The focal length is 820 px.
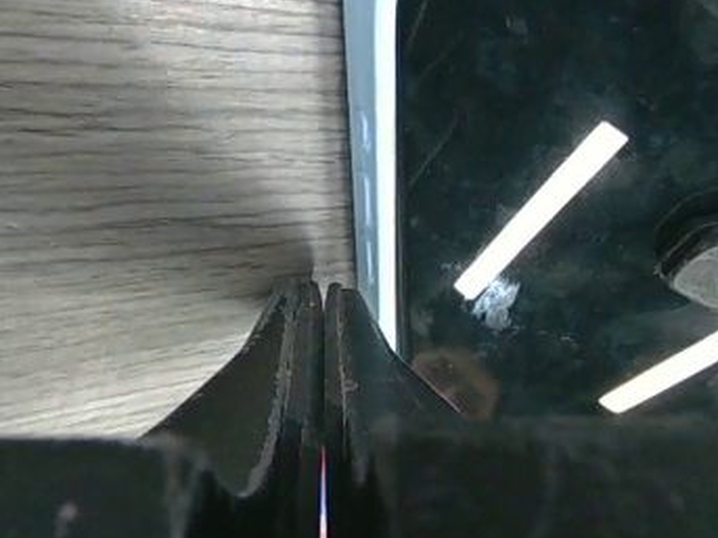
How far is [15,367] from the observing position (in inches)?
4.98

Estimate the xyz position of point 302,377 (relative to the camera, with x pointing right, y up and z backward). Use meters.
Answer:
(-0.007, -0.013, -0.099)

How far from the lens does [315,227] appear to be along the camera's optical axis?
0.143 meters

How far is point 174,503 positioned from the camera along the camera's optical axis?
0.034 meters

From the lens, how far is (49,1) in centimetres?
9.4

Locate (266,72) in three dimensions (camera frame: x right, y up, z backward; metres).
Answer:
(-0.013, 0.029, -0.117)

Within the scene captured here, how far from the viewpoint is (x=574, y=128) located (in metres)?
0.131

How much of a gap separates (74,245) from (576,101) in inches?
3.11

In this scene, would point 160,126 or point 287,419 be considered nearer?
point 287,419

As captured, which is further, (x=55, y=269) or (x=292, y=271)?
(x=292, y=271)

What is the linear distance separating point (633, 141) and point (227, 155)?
66 mm

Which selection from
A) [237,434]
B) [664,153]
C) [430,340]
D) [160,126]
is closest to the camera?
[237,434]

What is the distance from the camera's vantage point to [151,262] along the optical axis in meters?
0.128

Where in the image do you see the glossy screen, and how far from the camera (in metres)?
(608, 91), 0.126 metres

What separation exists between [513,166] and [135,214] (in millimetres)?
61

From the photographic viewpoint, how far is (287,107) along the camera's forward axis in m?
0.124

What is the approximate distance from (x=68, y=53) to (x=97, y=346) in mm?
52

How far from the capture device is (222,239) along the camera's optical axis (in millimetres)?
134
